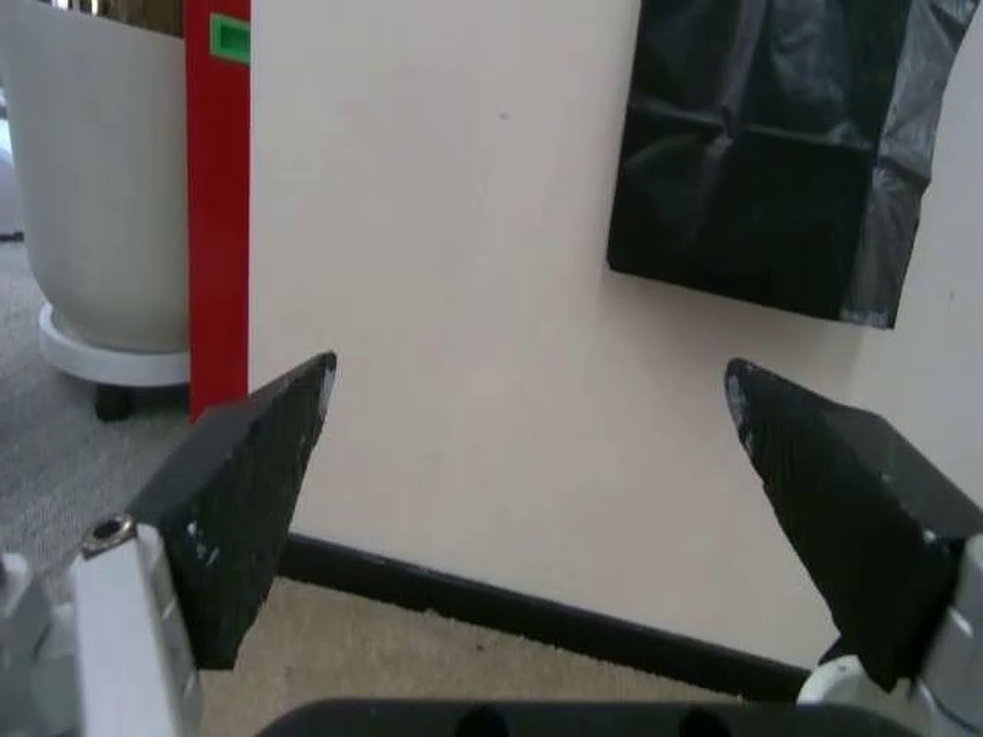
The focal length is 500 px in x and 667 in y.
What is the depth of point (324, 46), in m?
0.527
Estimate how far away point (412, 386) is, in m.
0.613
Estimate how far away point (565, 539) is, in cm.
64.9
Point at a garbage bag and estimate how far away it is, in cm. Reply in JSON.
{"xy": [784, 118], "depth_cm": 45.1}
